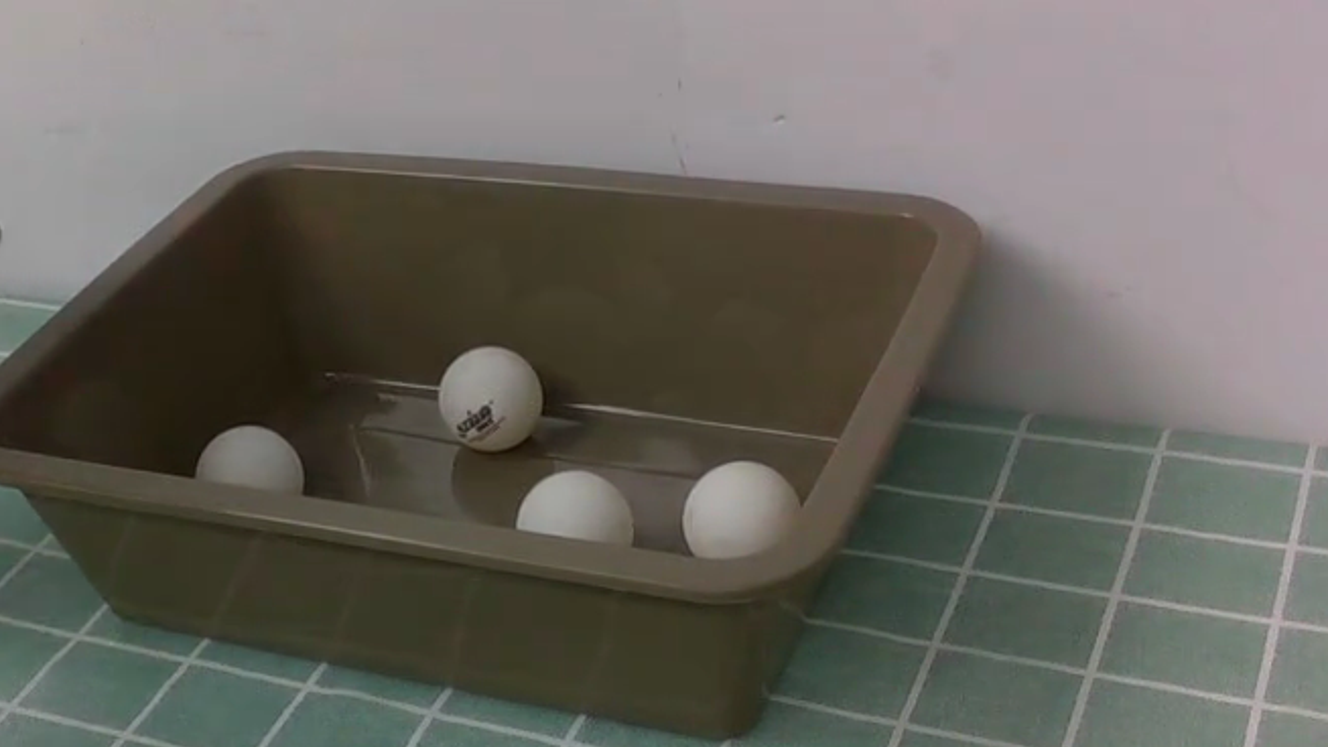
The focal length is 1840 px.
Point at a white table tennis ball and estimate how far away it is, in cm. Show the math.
Pixel: (492, 386)
Edges: (439, 399), (543, 399)
Size in pixels = 543 − 439 = 104 px
Physical size ≈ 4.0 cm
Distance from the camera = focal length × physical size ÷ size in pixels = 1840 × 4.0 ÷ 104 = 70.8 cm
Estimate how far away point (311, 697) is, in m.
0.63
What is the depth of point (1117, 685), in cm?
57.8
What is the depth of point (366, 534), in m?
0.55
